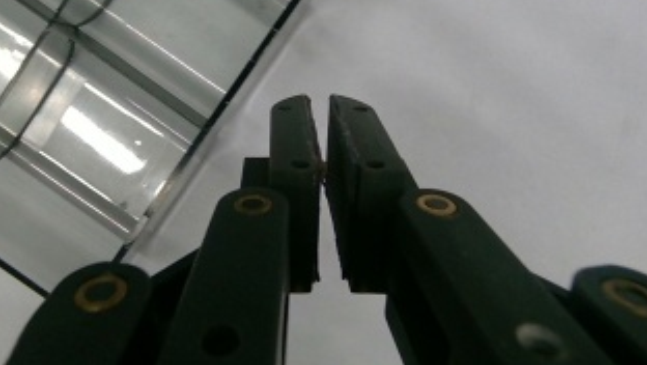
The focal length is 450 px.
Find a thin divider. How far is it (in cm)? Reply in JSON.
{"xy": [30, 88], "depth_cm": 16.5}
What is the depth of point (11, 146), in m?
0.167
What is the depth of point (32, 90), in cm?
16.5
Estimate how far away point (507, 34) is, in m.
0.163
